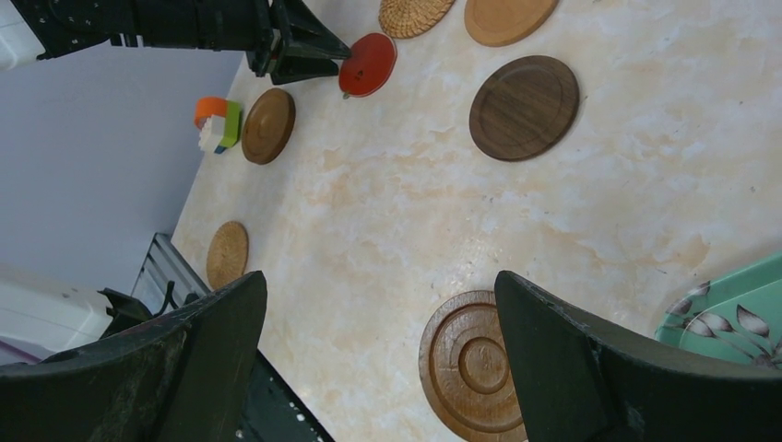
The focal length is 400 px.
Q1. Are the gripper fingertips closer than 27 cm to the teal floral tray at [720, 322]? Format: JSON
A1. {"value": true}

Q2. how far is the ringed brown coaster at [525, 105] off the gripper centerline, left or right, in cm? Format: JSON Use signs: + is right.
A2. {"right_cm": 11}

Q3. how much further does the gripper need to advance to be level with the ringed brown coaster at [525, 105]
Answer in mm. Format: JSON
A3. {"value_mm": 198}

